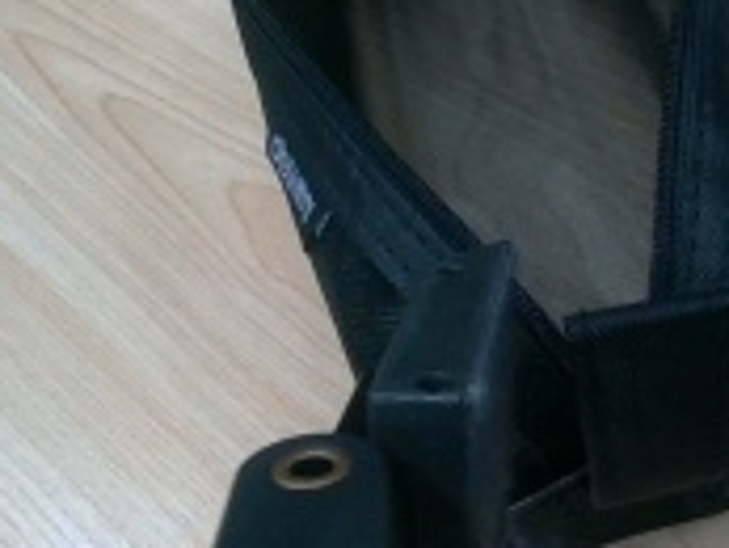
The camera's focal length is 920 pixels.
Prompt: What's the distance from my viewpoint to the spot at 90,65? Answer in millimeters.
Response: 290 mm

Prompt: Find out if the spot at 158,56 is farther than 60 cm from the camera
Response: no

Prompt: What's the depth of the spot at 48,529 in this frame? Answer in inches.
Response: 7.8 in

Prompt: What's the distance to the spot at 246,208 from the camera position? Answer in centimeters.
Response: 23.9 cm

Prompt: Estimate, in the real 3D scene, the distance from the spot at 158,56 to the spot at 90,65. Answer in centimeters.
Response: 2.0 cm

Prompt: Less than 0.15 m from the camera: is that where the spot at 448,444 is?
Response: yes

